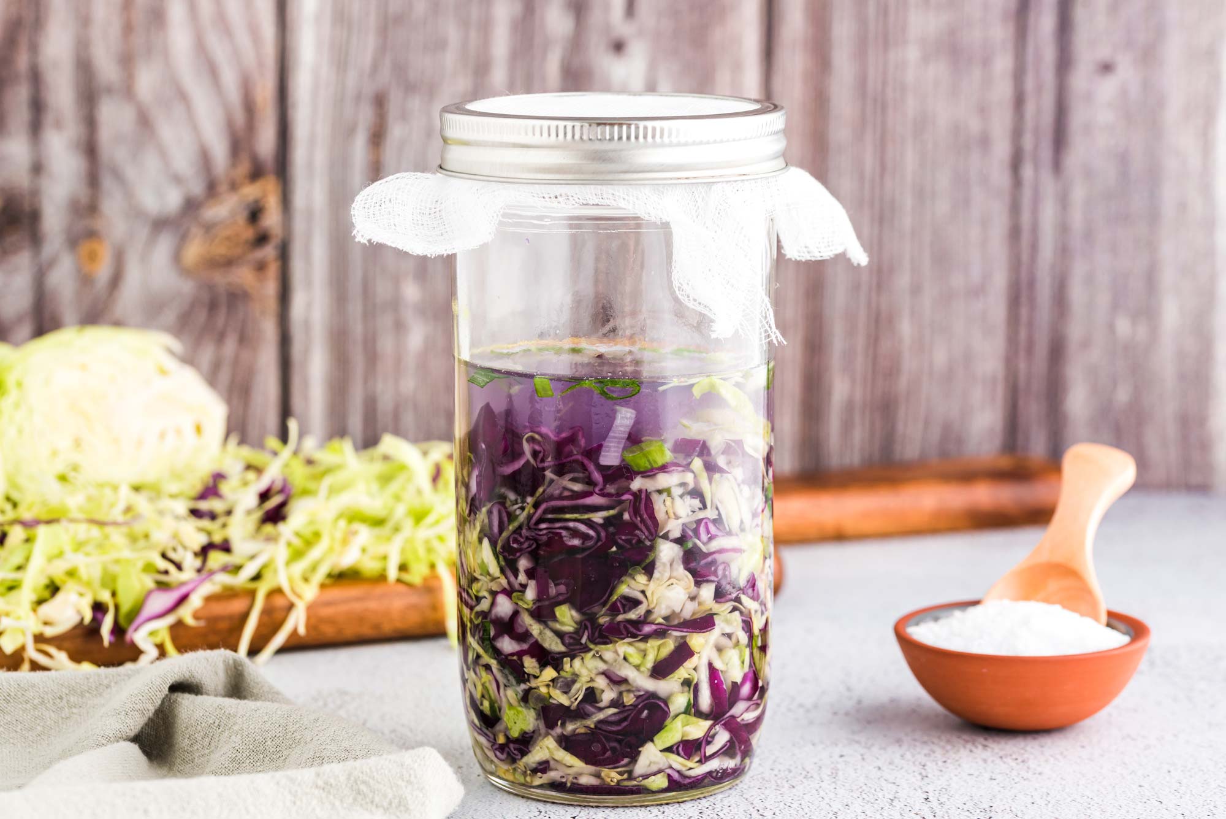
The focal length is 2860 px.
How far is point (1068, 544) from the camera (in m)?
0.83
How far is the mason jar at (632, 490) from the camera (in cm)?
73.3
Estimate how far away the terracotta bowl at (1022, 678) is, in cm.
77.7
